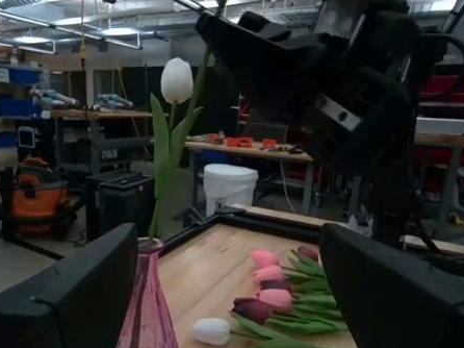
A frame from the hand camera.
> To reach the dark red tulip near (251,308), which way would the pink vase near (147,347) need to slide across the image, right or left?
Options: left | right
right
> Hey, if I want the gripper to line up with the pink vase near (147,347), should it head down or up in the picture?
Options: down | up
down
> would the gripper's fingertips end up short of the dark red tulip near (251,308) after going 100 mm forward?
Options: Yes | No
Yes
